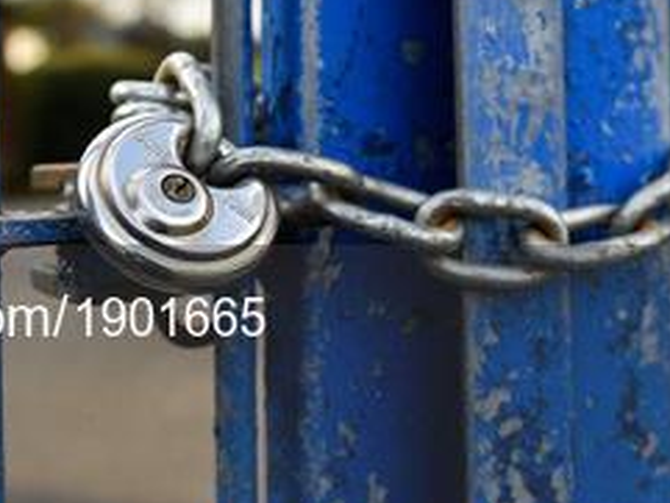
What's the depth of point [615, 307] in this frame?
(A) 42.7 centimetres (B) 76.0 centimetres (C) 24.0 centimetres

B

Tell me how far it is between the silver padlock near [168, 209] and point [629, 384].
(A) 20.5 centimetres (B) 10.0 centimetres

A

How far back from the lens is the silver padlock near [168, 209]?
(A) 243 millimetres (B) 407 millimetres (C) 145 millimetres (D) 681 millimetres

D

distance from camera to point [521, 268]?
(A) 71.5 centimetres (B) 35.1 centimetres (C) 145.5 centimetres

A

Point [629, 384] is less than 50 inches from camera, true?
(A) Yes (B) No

A

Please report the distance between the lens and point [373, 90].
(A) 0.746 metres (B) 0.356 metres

A

